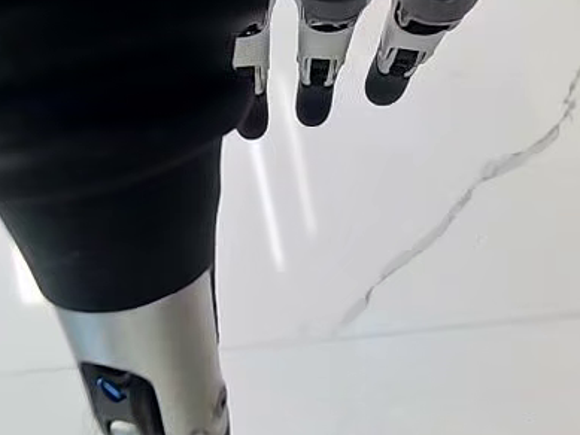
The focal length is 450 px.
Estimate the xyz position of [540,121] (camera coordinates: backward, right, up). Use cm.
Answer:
(-51.6, 25.1, 9.7)

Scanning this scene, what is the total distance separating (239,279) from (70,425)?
0.998 ft

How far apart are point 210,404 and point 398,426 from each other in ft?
1.682

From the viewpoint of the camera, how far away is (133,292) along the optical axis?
0.059 m

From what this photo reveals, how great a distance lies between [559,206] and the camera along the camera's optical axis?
1.660ft

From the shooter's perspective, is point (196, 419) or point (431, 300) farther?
point (431, 300)

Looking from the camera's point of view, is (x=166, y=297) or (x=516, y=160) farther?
(x=516, y=160)

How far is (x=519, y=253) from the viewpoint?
0.513 m

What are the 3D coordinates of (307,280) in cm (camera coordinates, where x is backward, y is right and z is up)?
(-56.4, 2.1, -7.9)

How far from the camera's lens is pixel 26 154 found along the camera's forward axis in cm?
4.7

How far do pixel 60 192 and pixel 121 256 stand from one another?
0.45 inches

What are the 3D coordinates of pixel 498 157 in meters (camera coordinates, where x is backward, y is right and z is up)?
(-0.524, 0.216, 0.062)

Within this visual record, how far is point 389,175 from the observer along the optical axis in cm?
55.0

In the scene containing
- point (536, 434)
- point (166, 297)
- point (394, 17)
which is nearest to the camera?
point (166, 297)

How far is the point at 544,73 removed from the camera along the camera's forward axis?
0.517m

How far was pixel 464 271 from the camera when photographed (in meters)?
0.524

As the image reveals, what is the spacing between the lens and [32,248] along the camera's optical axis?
0.054 meters

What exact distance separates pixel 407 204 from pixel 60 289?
51.2 cm

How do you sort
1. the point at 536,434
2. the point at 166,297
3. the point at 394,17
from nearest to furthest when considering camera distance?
the point at 166,297
the point at 394,17
the point at 536,434

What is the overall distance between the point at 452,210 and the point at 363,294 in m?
0.133

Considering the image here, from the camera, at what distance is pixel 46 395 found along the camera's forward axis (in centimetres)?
57.0

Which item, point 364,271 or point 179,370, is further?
point 364,271

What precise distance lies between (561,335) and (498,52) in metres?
0.299
